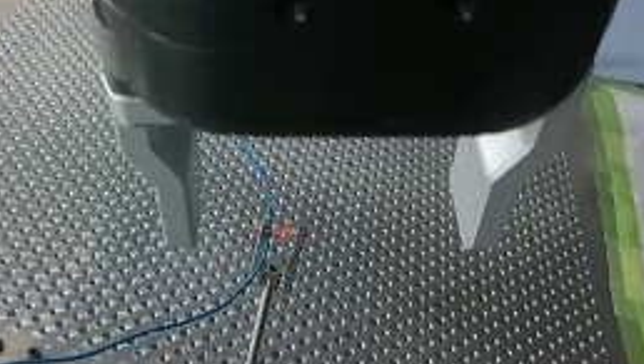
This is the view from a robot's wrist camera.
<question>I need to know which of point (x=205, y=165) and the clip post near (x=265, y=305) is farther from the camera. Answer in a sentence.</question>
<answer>Out of point (x=205, y=165) and the clip post near (x=265, y=305), the one further from the camera is point (x=205, y=165).</answer>
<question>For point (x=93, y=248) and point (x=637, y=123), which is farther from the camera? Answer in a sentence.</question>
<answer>For point (x=93, y=248) versus point (x=637, y=123), the deeper object is point (x=637, y=123).</answer>
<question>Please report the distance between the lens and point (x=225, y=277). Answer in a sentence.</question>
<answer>The estimated depth of point (x=225, y=277) from the camera is 26.9 in.</answer>
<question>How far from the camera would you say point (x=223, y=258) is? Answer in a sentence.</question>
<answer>Looking through the camera, point (x=223, y=258) is about 27.7 in away.</answer>
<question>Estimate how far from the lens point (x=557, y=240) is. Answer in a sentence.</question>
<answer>The camera sees point (x=557, y=240) at a depth of 32.2 in.</answer>
